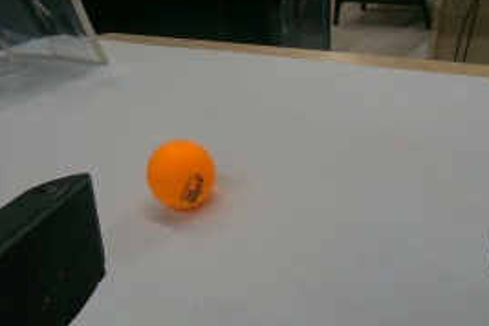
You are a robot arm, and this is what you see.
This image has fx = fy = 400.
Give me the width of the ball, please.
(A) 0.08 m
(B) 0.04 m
B
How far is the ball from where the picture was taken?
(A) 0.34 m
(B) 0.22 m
B
